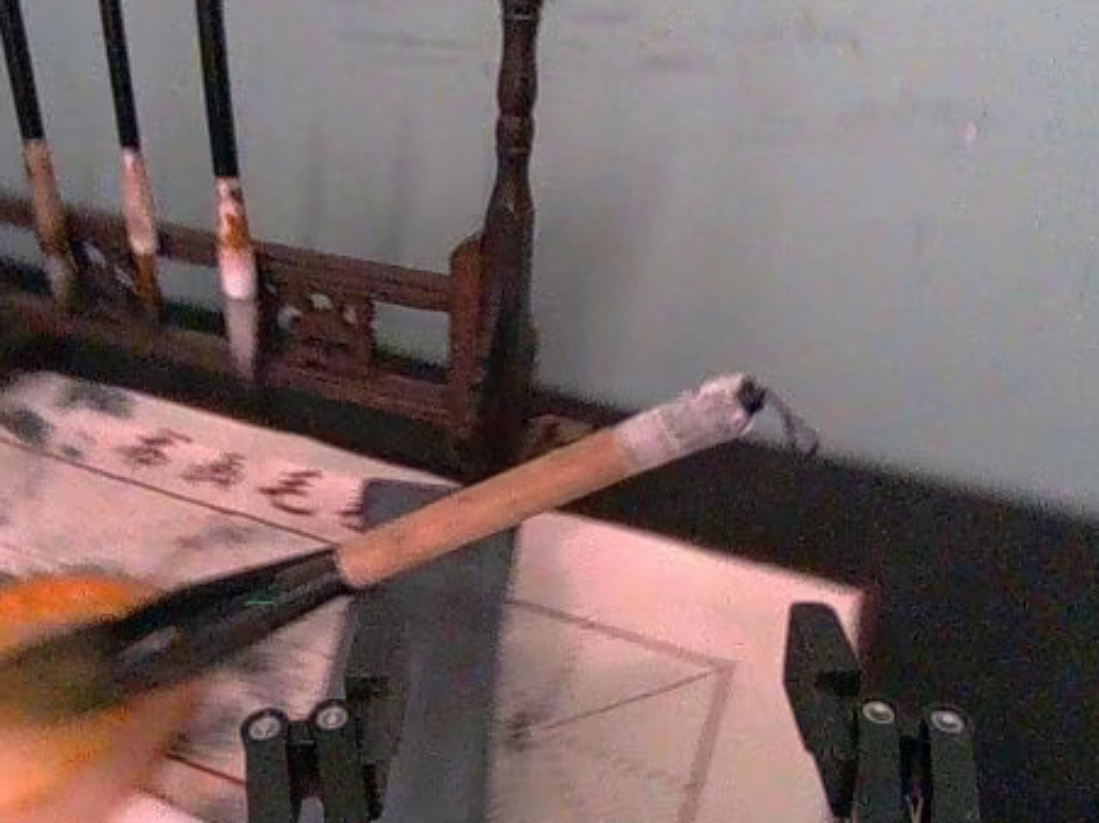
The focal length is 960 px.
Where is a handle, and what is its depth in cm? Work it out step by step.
Position in the image: (720, 410)
Edge pixels: (342, 576), (761, 392)
Span in the image = √((761 − 342)² + (576 − 392)²) = 458 px
Physical span ≈ 11.8 cm
Distance from the camera = focal length × physical span ÷ span in the image = 960 × 11.8 ÷ 458 = 24.7 cm
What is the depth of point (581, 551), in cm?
37.2
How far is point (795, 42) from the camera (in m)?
0.373
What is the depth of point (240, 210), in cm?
33.5
